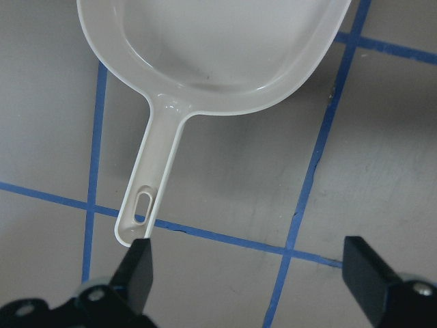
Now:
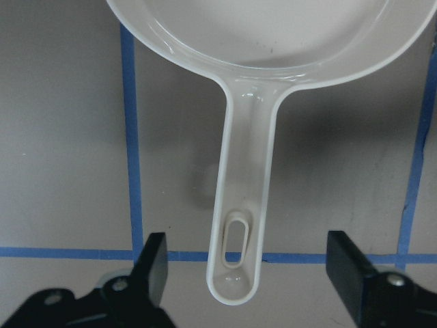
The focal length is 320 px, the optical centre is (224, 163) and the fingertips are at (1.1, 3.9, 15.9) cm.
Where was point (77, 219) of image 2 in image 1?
[50, 171]
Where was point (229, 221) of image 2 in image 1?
[140, 193]
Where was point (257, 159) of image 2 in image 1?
[163, 155]
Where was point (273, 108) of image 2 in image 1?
[180, 123]
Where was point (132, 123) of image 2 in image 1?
[99, 108]
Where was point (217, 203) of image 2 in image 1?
[131, 178]
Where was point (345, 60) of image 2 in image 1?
[257, 96]
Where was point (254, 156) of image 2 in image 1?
[162, 153]
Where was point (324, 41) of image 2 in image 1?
[247, 78]
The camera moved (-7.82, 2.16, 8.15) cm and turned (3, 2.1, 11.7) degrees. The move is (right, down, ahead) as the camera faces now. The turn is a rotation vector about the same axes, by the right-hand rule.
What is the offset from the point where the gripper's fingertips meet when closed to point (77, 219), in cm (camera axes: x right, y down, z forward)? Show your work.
Same point in image 1: (50, 171)
Lens distortion: small
Without the rotation = (50, 171) rotated by (-3, -2.1, -11.7) degrees = (41, 225)
Disparity in x = 41 - 77 = -36 px
Pixels from centre = 41 - 224 = -183 px
Depth = (focal length · move right - pixels from centre · move ahead) / disparity = (320 · (-7.82) - (-183) · 8.15) / (-36) = (-2502.4 - (-1491.45)) / (-36) = -1010.95 / (-36) = 28.1 cm
Right of the camera = (x - centre x) · depth / focal length = (77 - 224) · 28.1 / 320 = -12.9 cm
Down from the camera = (y - centre y) · depth / focal length = (219 - 163) · 28.1 / 320 = 4.9 cm
From the fingertips = (right, down, depth) - fingertips = (-12.9, 4.9, 28.1) - (1.1, 3.9, 15.9) = (-14.0, 1.0, 12.2) cm
Between the fingers? no
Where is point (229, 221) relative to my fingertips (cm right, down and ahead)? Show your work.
Same point in image 1: (140, 193)
Lens distortion: small
Without the rotation = (140, 193) rotated by (-3, -2.1, -11.7) degrees = (136, 228)
Disparity in x = 136 - 229 = -93 px
Pixels from centre = 136 - 224 = -88 px
Depth = (focal length · move right - pixels from centre · move ahead) / disparity = (320 · (-7.82) - (-88) · 8.15) / (-93) = (-2502.4 - (-717.2)) / (-93) = -1785.2 / (-93) = 19.2 cm
Right of the camera = (x - centre x) · depth / focal length = (229 - 224) · 19.2 / 320 = 0.3 cm
Down from the camera = (y - centre y) · depth / focal length = (221 - 163) · 19.2 / 320 = 3.5 cm
From the fingertips = (right, down, depth) - fingertips = (0.3, 3.5, 19.2) - (1.1, 3.9, 15.9) = (-0.8, -0.4, 3.3) cm
Between the fingers? no
